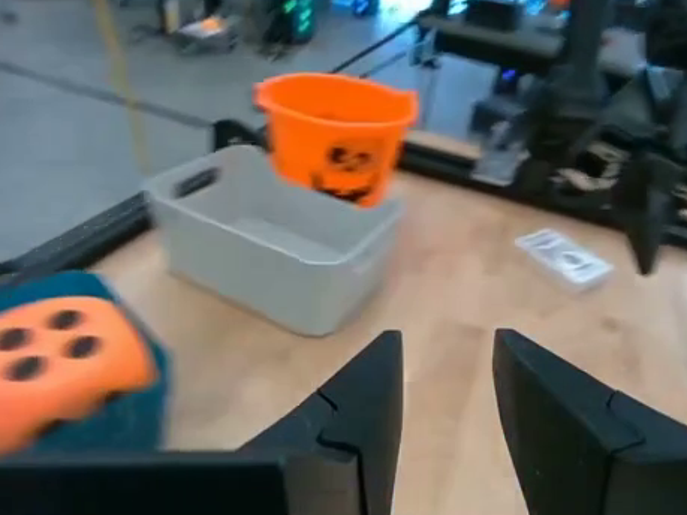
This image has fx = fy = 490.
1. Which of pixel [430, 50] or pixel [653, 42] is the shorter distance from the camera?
Out of pixel [430, 50] and pixel [653, 42], closest to the camera is pixel [653, 42].
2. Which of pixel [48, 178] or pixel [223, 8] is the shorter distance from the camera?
Out of pixel [48, 178] and pixel [223, 8], closest to the camera is pixel [48, 178].
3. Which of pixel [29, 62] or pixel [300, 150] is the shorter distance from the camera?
Out of pixel [29, 62] and pixel [300, 150], closest to the camera is pixel [300, 150].
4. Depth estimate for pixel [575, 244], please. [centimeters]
From where the picture was taken, pixel [575, 244] is about 54cm away.
